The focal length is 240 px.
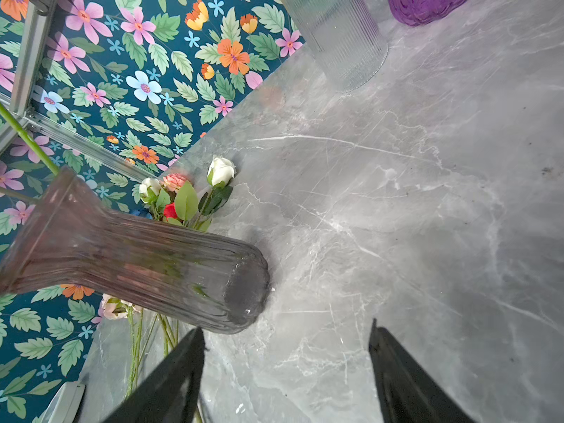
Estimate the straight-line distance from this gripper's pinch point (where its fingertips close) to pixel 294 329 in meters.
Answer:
0.159

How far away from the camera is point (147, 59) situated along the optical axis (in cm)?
58.2

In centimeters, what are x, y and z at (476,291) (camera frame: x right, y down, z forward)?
(13.0, 5.0, 15.9)

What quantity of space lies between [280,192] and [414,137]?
0.588ft

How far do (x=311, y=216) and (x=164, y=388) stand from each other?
233 millimetres

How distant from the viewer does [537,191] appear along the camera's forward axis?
0.512 feet

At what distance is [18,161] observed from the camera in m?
0.694

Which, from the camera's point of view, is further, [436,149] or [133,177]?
[133,177]

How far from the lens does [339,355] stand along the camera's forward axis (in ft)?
0.664

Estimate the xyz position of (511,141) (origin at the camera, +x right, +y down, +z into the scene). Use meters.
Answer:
(0.175, -0.050, 0.177)

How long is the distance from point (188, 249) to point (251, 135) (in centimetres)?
31.2

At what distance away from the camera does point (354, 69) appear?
30.7cm

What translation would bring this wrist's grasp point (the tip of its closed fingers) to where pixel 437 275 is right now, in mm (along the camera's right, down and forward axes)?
(116, -3, 81)

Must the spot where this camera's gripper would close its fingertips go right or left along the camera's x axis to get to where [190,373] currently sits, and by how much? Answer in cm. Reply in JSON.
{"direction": "left", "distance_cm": 3.2}

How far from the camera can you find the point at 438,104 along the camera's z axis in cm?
23.0

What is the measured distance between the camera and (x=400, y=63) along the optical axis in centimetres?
28.6

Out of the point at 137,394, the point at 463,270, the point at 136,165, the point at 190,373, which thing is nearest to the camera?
the point at 137,394

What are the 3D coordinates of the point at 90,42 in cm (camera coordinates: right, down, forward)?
(-45.2, -37.4, 55.6)

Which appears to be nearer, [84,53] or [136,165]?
[84,53]

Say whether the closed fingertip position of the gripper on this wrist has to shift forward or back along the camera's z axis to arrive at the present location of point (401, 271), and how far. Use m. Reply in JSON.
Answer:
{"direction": "forward", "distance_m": 0.099}

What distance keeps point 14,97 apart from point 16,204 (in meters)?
0.273

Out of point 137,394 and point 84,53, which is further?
point 84,53

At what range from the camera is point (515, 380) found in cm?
13.3

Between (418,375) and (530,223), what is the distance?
0.503 feet

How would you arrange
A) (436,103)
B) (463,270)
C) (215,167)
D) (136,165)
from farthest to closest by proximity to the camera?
(136,165) → (215,167) → (436,103) → (463,270)

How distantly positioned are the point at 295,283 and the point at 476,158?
0.649ft

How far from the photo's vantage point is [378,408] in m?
0.171
